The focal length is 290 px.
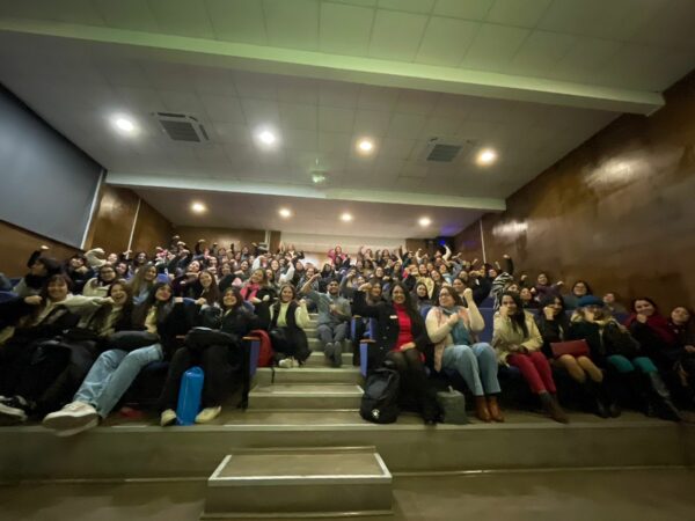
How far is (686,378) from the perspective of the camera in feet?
8.29

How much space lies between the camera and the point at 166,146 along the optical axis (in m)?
4.99

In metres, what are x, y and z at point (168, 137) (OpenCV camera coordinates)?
(-2.88, -1.99, 4.74)

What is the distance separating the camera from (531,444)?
2105 millimetres

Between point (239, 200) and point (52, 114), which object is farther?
point (239, 200)

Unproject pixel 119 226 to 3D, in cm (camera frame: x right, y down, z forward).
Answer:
(-477, -72, 616)

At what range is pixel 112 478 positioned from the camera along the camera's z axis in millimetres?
1810

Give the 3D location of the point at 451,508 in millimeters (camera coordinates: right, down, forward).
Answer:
(572, 1372, 1625)

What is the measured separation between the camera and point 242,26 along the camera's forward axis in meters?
2.93

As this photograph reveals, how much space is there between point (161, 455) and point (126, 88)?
4290 millimetres

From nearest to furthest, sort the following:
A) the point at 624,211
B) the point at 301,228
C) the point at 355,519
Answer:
the point at 355,519 → the point at 624,211 → the point at 301,228

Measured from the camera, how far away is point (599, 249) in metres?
4.27

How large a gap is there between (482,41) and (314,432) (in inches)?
154

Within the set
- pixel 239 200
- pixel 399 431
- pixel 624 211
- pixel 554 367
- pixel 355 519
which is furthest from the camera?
pixel 239 200

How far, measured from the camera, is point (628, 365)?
2.54 meters

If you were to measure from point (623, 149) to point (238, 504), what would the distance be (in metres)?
5.70

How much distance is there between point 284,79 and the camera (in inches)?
142

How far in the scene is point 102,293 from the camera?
3301 millimetres

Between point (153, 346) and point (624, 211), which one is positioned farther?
point (624, 211)

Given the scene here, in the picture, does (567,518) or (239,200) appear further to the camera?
(239,200)

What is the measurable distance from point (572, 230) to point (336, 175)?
13.7 ft

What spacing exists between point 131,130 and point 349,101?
3451 mm

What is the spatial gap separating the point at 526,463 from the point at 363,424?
1190 mm
